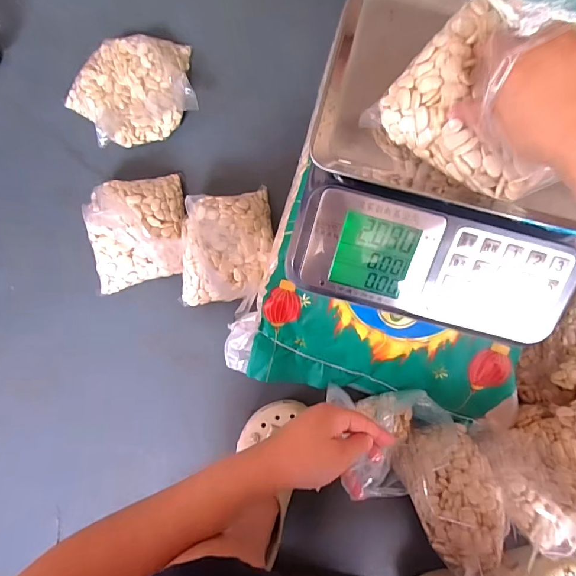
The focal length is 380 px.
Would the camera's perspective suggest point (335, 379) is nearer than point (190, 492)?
No

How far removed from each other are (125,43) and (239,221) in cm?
34.2

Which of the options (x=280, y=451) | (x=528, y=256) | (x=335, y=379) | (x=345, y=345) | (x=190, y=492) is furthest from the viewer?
(x=335, y=379)

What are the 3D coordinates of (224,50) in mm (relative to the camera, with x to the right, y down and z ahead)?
(-115, -428, 678)

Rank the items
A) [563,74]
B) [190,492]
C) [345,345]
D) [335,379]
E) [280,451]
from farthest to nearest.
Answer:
[335,379]
[345,345]
[280,451]
[190,492]
[563,74]

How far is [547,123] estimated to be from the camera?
9.92 inches

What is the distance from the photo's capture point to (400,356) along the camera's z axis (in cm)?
50.8

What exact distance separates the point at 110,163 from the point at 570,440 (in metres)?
0.78

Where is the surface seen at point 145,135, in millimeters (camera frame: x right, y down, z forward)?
(-238, -254, 625)

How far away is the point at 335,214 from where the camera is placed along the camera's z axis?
16.87 inches

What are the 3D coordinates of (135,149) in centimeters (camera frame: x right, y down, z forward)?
(-25.9, -23.4, 63.8)

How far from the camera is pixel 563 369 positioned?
51.8cm

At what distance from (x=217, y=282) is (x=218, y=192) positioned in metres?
0.17

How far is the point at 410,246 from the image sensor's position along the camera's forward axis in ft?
1.42

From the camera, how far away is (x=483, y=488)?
54.9 cm

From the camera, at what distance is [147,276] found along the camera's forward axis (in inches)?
23.66

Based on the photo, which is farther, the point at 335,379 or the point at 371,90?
the point at 335,379

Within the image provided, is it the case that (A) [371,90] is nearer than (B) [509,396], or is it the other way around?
(A) [371,90]

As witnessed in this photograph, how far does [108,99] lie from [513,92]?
57.8 cm

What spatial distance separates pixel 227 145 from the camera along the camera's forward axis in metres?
0.65

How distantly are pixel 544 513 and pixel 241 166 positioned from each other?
696mm

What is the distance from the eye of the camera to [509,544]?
1.693ft

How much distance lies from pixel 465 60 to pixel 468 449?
0.51 m
